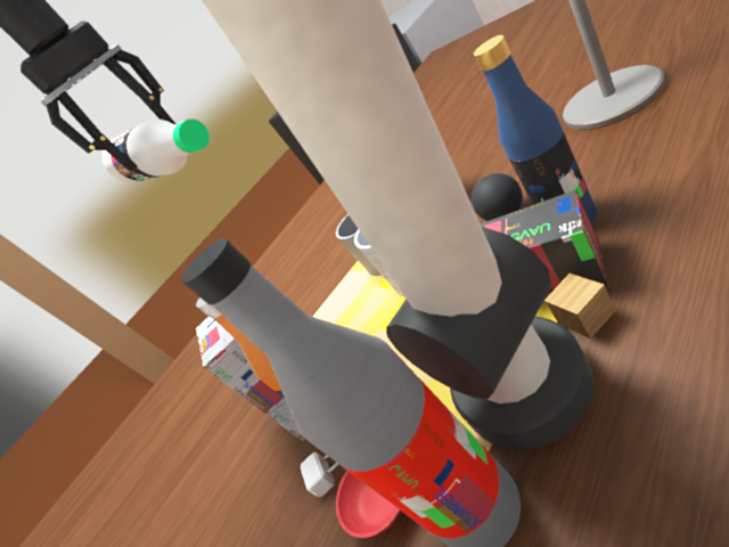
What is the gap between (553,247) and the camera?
0.417 m

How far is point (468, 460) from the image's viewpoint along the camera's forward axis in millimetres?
296

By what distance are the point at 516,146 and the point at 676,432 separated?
29.1 centimetres

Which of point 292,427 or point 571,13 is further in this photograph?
point 571,13

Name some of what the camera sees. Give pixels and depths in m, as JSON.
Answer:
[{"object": "ball", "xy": [496, 196], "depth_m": 0.563}, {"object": "bottle", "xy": [156, 148], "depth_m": 0.457}]

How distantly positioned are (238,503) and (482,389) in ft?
1.236

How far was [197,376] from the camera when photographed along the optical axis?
842 millimetres

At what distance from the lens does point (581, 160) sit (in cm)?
59.8

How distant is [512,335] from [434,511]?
0.130 metres

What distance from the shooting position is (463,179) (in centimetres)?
75.6

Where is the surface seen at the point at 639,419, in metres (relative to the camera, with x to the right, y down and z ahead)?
(0.211, 0.112, 0.336)

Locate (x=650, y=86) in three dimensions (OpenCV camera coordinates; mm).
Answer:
(391, -255, 596)

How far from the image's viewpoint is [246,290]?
216 mm

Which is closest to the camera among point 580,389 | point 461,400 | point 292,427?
point 580,389

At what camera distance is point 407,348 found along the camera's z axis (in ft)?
1.153

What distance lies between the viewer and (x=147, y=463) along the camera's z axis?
0.729 m

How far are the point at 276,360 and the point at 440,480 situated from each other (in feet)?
0.441

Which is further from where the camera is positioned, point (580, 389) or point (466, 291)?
point (580, 389)
